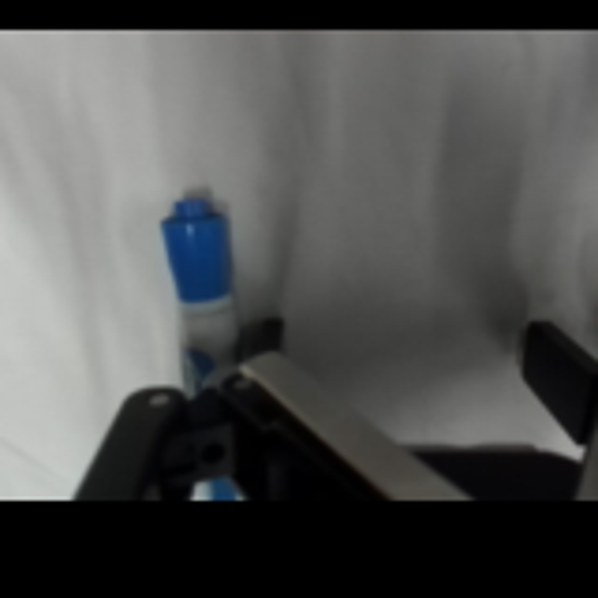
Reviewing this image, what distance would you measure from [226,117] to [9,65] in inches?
2.36

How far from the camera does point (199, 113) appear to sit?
130 millimetres

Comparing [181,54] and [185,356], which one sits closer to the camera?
[181,54]

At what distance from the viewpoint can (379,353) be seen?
156 mm

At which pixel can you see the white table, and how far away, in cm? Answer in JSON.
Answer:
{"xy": [420, 166], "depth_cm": 13.6}

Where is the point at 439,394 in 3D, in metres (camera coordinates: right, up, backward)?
(0.050, -0.034, -0.162)

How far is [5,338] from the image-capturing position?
14.9cm

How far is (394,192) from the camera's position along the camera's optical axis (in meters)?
0.139

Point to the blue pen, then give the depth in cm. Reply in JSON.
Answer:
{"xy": [196, 282], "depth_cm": 13.5}

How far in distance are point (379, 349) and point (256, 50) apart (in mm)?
101

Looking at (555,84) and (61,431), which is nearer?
(555,84)

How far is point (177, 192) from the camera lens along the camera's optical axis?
0.448 feet

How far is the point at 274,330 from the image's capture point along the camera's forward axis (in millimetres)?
138

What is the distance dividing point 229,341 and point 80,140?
0.074 metres

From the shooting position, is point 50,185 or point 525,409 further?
point 525,409

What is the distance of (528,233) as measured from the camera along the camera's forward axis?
14.4 centimetres

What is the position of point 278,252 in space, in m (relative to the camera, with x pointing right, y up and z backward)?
(-0.006, 0.015, -0.143)

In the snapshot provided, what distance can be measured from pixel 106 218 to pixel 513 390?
14.9cm

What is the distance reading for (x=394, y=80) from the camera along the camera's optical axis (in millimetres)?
128
